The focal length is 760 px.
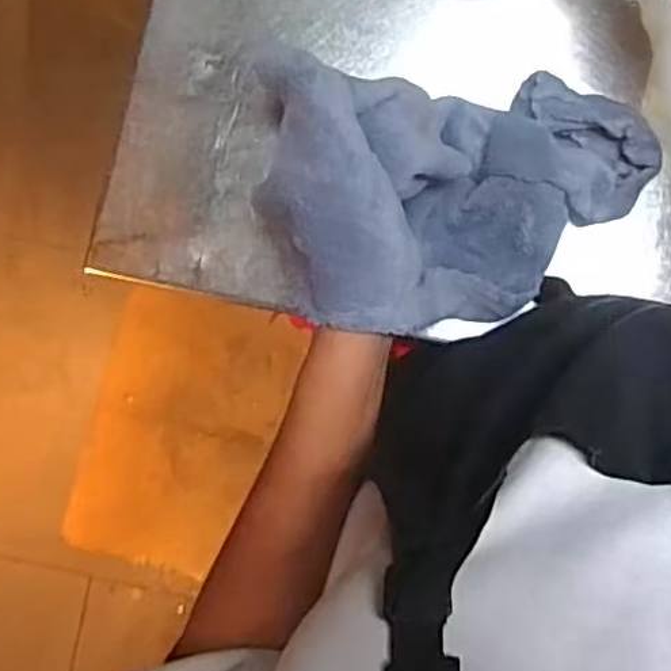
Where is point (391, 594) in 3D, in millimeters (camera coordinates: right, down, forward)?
(21, 86, 286)

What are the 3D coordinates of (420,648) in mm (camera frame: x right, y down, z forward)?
(30, 98, 272)

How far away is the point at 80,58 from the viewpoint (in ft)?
5.26

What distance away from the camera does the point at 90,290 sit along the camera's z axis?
5.376 ft

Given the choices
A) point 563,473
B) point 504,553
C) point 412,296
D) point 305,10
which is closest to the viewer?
point 504,553

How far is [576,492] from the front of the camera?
1.041 feet

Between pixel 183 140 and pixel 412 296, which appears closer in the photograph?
pixel 412 296

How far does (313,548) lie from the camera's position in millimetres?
463

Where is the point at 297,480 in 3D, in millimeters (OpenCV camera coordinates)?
(-18, 77, 462)

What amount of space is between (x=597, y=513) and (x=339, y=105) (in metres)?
0.27

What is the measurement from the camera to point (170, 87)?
0.63 m

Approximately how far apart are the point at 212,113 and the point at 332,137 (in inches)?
8.93

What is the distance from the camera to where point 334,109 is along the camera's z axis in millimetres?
441

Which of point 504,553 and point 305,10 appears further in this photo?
point 305,10

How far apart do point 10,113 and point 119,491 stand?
2.613 feet

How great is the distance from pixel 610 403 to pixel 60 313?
1.49m

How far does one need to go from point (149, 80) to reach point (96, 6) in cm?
114.1

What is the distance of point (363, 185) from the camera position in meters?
0.44

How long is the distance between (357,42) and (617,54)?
0.22 metres

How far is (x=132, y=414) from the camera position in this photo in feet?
5.33

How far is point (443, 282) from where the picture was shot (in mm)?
568

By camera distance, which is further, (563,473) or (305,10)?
(305,10)

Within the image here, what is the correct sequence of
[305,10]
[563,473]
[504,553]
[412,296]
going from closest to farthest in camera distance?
[504,553] → [563,473] → [412,296] → [305,10]
